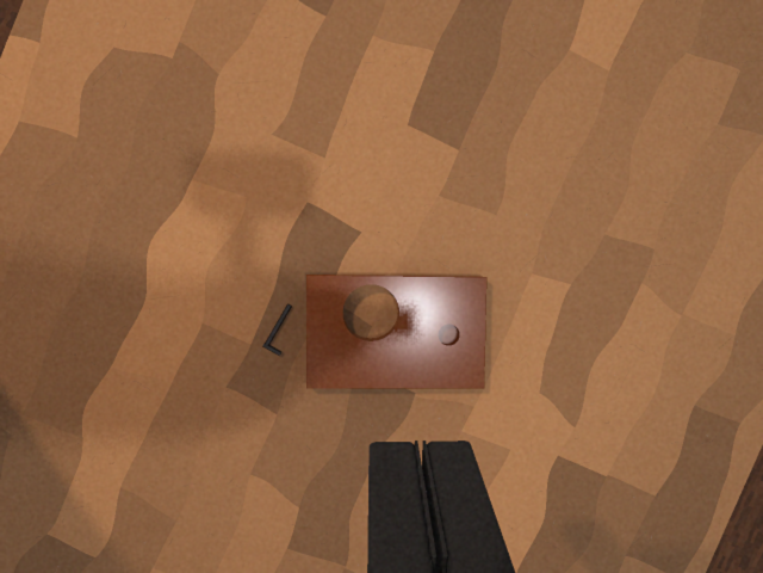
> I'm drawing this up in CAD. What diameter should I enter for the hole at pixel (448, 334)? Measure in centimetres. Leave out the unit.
1.5
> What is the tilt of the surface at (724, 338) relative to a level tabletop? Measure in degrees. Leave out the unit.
0
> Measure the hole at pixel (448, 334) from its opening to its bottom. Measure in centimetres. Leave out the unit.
0.7
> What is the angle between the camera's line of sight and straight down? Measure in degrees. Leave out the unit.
4
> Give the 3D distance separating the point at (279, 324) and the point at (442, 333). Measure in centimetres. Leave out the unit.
11.7
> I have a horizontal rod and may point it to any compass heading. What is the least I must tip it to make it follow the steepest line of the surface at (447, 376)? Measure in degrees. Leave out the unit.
0
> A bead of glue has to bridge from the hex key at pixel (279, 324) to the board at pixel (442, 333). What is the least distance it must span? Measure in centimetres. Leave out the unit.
1.2
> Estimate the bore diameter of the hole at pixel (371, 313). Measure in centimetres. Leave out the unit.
4.0
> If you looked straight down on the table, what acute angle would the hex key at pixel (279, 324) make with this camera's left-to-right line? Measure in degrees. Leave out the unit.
60
